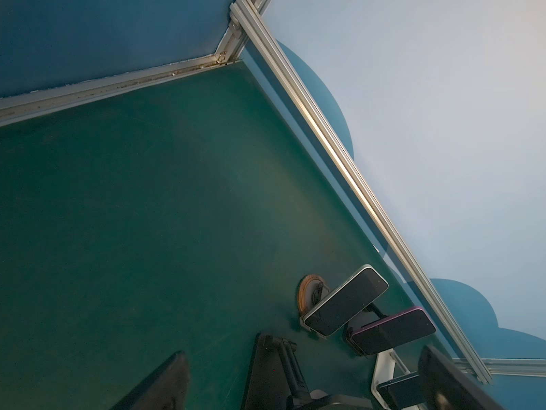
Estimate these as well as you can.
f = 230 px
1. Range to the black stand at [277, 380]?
Approximately 32.6 centimeters
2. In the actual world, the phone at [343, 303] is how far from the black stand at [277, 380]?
Approximately 14.0 centimeters
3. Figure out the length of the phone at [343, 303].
Approximately 14.5 centimeters
